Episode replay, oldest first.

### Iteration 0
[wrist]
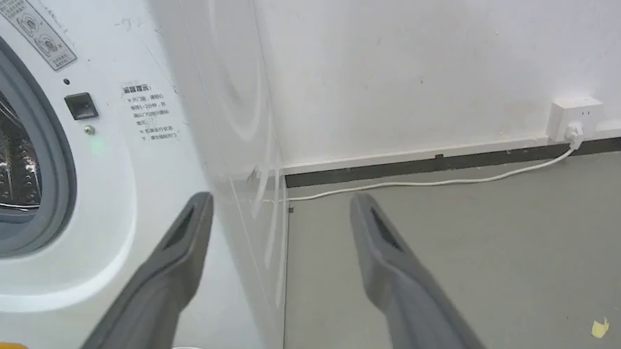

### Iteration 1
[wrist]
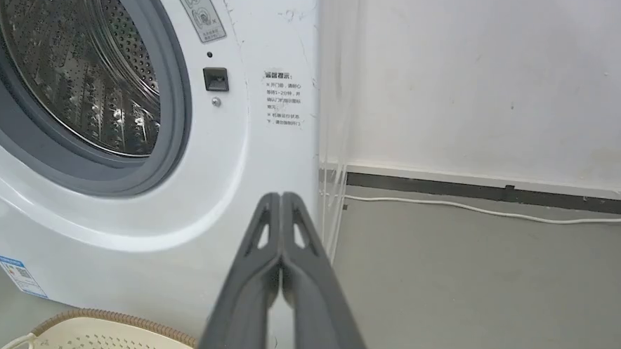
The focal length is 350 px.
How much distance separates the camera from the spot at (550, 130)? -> approx. 800 mm
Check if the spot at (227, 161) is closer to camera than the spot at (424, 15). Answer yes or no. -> yes
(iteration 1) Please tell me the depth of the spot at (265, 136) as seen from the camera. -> approx. 311 mm
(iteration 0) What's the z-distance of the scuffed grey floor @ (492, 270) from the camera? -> approx. 674 mm
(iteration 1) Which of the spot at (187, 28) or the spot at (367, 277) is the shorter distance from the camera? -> the spot at (187, 28)
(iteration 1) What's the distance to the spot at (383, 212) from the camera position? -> approx. 887 mm
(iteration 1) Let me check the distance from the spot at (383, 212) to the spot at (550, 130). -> approx. 400 mm
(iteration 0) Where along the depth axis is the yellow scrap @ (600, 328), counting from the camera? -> approx. 560 mm
